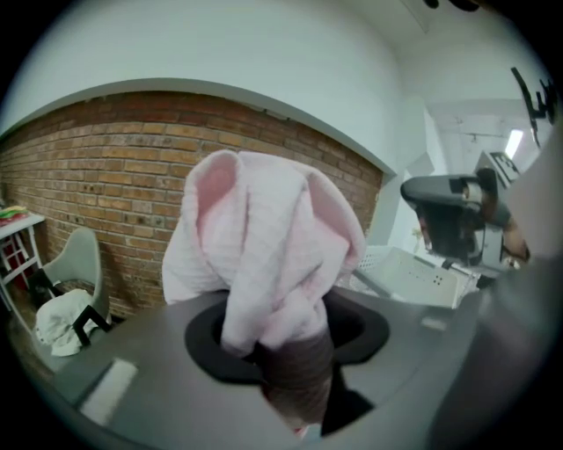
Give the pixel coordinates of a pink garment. (264,255)
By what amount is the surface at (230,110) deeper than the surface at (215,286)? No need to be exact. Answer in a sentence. The surface at (230,110) is 389 mm farther back.
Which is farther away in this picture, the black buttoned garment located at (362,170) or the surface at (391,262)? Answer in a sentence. I can't find the black buttoned garment in this picture.
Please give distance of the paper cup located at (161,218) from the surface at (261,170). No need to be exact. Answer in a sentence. The camera can't see the paper cup from here.
